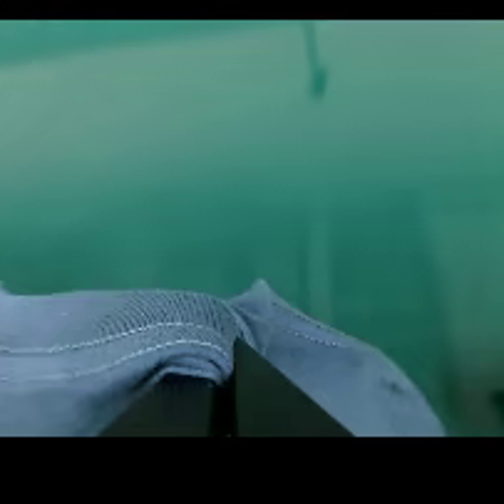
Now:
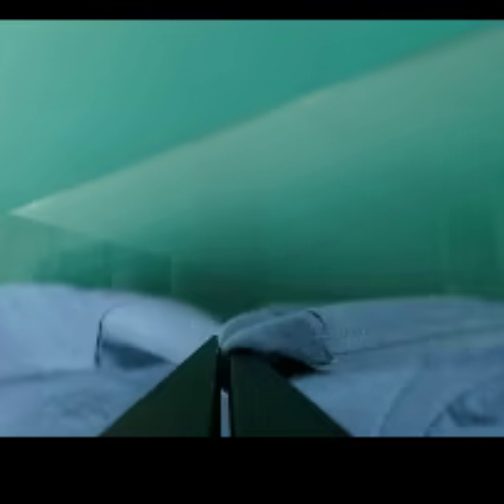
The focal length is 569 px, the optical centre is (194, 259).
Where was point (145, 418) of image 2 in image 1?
on the gripper
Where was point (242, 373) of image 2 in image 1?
on the gripper
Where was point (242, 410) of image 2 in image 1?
on the gripper
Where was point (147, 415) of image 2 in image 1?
on the gripper
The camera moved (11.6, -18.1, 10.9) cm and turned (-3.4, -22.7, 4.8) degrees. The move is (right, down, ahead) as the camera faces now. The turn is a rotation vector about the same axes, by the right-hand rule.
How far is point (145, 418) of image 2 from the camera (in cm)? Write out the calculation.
Same point in image 1: it moves with the camera, so can't triangulate
Depth by eye ≈ 11.3 cm
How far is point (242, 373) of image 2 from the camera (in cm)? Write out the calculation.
Same point in image 1: it moves with the camera, so can't triangulate
Depth by eye ≈ 13.7 cm
